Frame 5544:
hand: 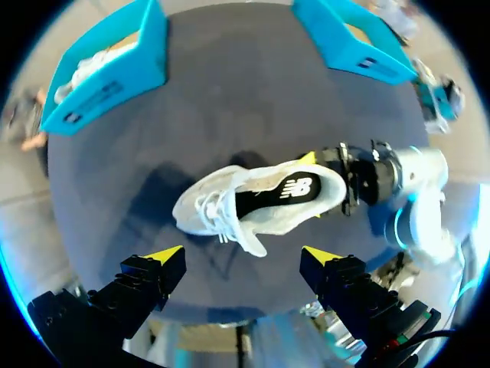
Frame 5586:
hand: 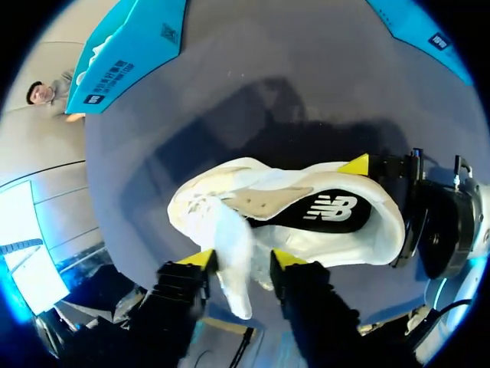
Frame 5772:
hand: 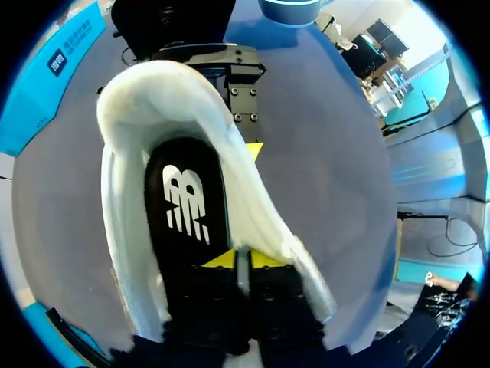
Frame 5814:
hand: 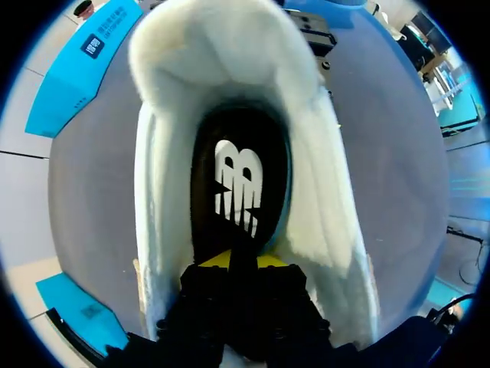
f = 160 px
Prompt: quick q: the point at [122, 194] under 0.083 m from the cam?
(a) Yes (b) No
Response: b

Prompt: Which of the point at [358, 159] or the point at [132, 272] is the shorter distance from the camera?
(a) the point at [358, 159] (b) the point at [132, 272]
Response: a

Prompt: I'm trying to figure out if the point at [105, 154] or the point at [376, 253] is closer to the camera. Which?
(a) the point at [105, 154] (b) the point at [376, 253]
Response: b

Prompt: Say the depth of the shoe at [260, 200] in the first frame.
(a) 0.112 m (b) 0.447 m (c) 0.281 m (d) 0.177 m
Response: c

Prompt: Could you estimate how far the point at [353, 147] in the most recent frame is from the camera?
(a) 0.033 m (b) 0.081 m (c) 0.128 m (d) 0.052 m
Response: c

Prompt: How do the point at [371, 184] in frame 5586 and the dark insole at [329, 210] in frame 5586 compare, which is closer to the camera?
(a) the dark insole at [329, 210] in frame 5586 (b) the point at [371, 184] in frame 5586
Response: b

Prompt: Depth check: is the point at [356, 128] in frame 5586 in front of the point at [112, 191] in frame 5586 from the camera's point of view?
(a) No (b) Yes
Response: b

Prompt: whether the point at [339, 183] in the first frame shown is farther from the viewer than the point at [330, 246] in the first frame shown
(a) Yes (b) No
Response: b

